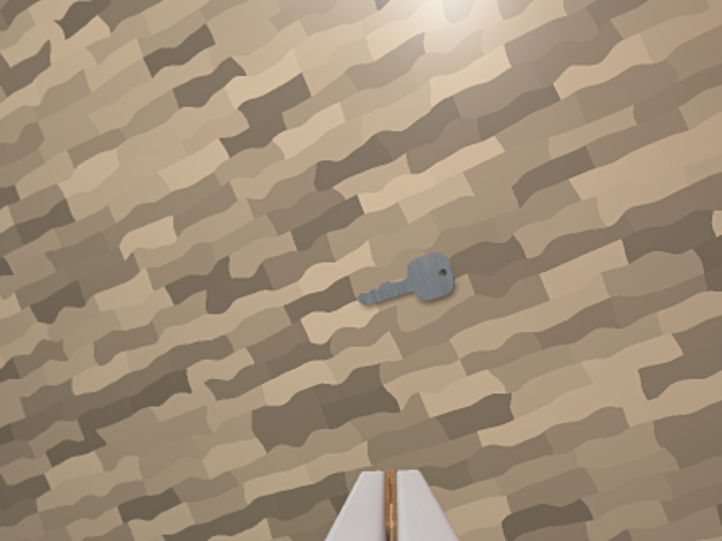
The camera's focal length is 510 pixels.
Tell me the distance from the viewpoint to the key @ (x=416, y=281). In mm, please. about 273 millimetres
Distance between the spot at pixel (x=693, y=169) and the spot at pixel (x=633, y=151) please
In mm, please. about 29 millimetres
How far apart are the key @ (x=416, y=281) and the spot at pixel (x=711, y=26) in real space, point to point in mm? about 186 millimetres
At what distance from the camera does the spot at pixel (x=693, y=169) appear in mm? about 234 millimetres
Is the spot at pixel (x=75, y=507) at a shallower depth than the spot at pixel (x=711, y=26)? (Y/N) N
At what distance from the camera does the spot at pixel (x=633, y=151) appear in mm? about 240 millimetres
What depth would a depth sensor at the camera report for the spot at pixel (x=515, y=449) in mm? about 269 millimetres
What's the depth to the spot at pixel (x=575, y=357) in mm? about 256 millimetres
